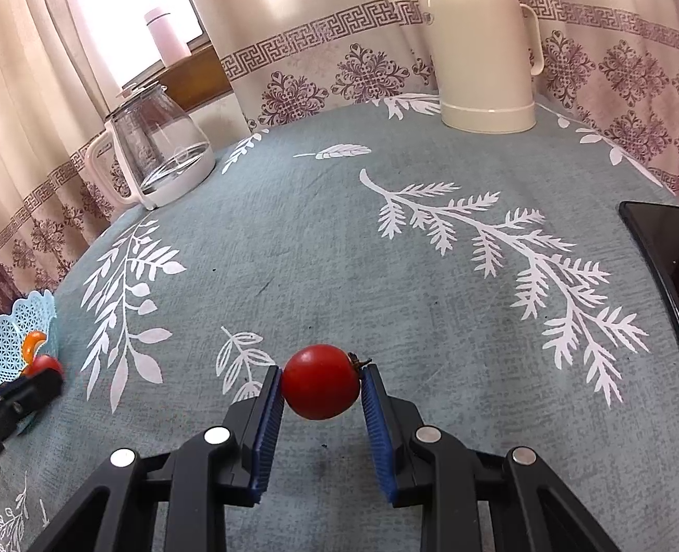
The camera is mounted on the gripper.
The picture puts pixel (489, 417) at a depth of 116 mm.
The picture puts pixel (319, 141) at a depth of 405 mm.
The picture puts pixel (247, 540) at a depth of 98 mm.
The picture puts pixel (119, 110) at a depth of 352 mm.
The picture puts pixel (345, 172) at a depth of 308 mm.
The picture puts pixel (423, 234) at a depth of 211 mm.
Between pixel (319, 141) and pixel (423, 234), the distance is 261 mm.
Looking through the camera, pixel (513, 136) is about 287 mm away.
